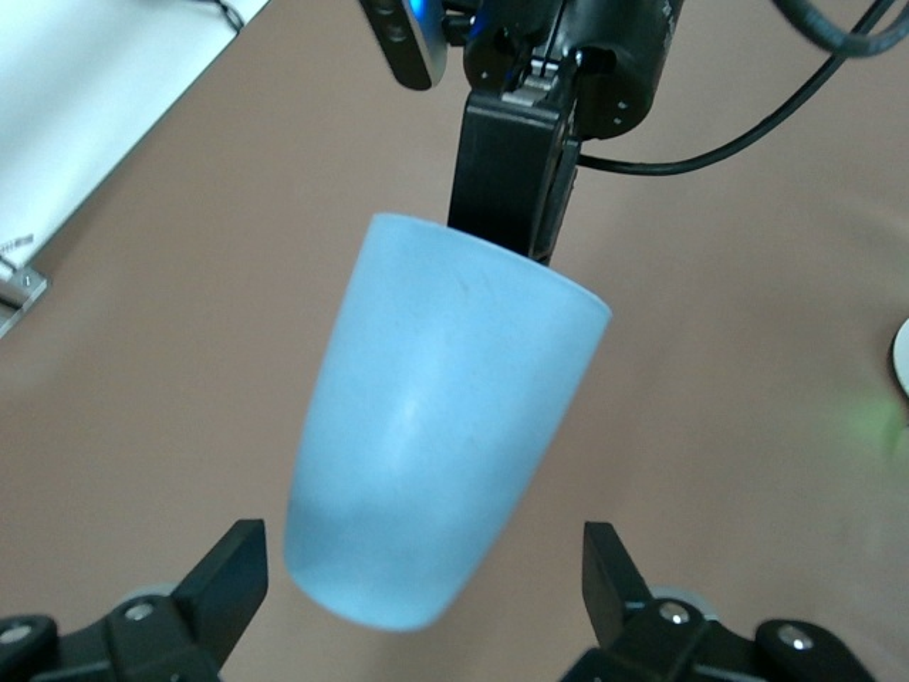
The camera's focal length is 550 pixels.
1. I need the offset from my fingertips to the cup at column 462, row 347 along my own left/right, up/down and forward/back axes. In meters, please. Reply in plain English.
In gripper coordinates, the offset from the fingertips to the cup at column 462, row 347 is 0.011 m to the right, 0.063 m up and 0.010 m back.
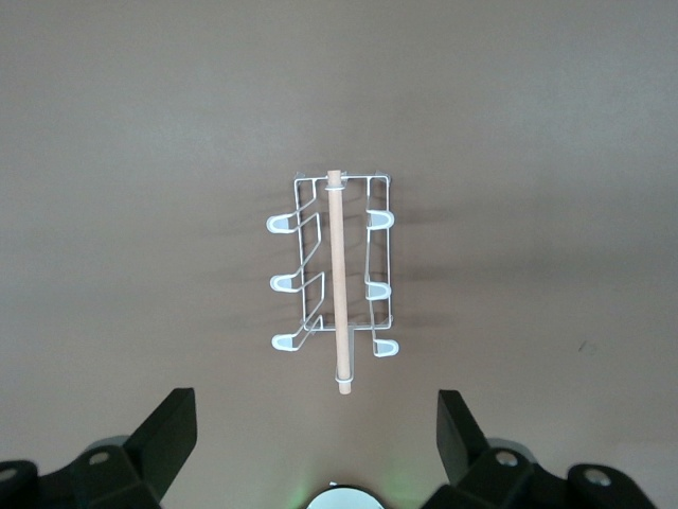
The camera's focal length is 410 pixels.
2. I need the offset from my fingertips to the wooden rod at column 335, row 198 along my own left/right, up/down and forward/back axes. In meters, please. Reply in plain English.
In gripper coordinates, the offset from the fingertips to the wooden rod at column 335, row 198 is 0.003 m to the right, 0.100 m up and 0.261 m forward.
